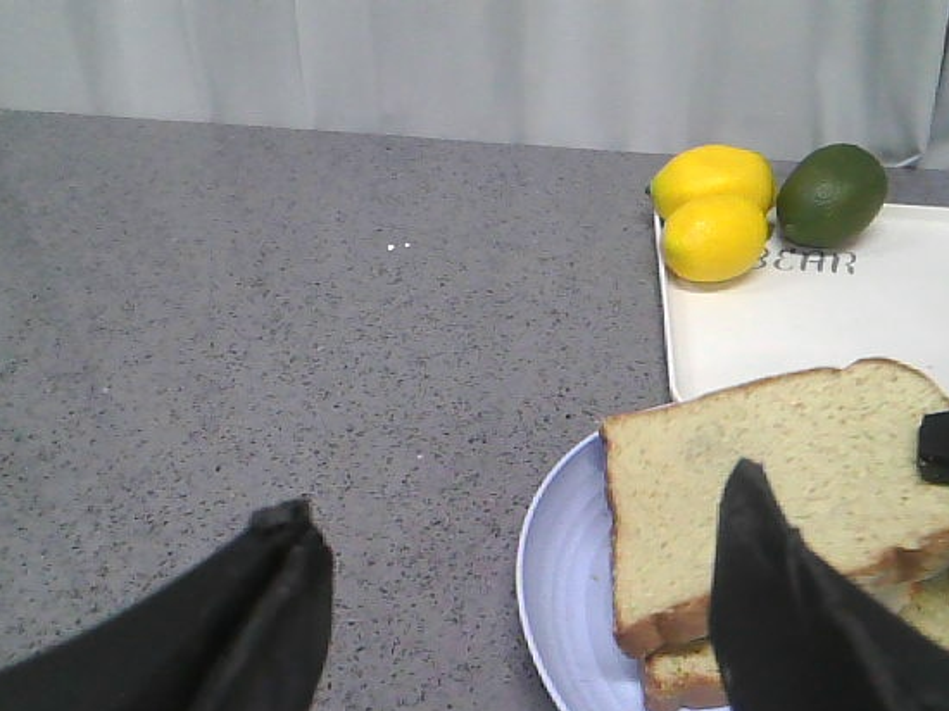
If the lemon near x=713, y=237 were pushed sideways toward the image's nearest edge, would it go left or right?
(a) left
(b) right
b
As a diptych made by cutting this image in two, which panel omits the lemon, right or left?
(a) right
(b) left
b
